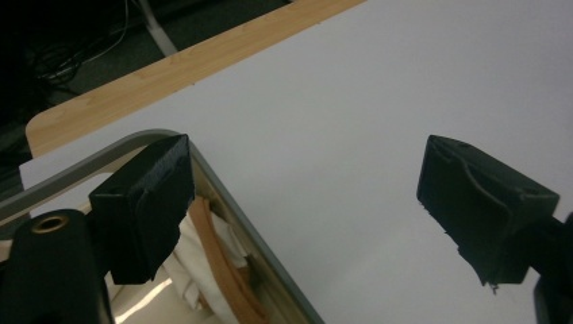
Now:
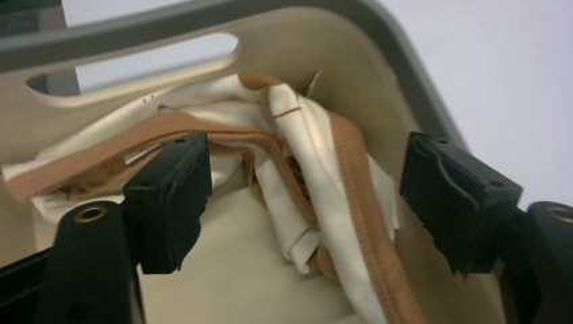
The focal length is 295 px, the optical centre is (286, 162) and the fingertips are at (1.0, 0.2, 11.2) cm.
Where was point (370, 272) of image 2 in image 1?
[220, 287]
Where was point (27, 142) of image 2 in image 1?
out of view
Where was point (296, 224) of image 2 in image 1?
[184, 279]
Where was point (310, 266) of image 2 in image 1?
[201, 305]
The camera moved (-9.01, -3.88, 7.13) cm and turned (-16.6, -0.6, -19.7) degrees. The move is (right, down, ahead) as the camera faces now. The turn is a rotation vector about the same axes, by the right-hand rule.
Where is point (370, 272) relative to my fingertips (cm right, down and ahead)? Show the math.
In image 1: (220, 287)
Lens distortion: small
Corrected for the turn = (220, 287) rotated by (16.6, 0.6, 19.7) degrees = (206, 170)
Disparity in x = 206 - 370 = -164 px
Pixels from centre = 206 - 286 = -80 px
Depth = (focal length · move right - pixels from centre · move ahead) / disparity = (295 · (-9.01) - (-80) · 7.13) / (-164) = (-2657.95 - (-570.4)) / (-164) = -2087.55 / (-164) = 12.7 cm
Right of the camera = (x - centre x) · depth / focal length = (370 - 286) · 12.7 / 295 = 3.6 cm
Down from the camera = (y - centre y) · depth / focal length = (272 - 162) · 12.7 / 295 = 4.7 cm
From the fingertips = (right, down, depth) - fingertips = (3.6, 4.7, 12.7) - (1.0, 0.2, 11.2) = (2.6, 4.5, 1.5) cm
Between the fingers? no
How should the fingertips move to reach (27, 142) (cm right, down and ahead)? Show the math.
In image 1: out of view, so can't triangulate
Estimated depth ≈ 13.5 cm
Right of the camera = (x - centre x) · depth / focal length = (27 - 286) · 13.5 / 295 = -11.9 cm
Down from the camera = (y - centre y) · depth / focal length = (142 - 162) · 13.5 / 295 = -0.9 cm
From the fingertips = (right, down, depth) - fingertips = (-11.9, -0.9, 13.5) - (1.0, 0.2, 11.2) = (-12.9, -1.1, 2.3) cm
Between the fingers? no
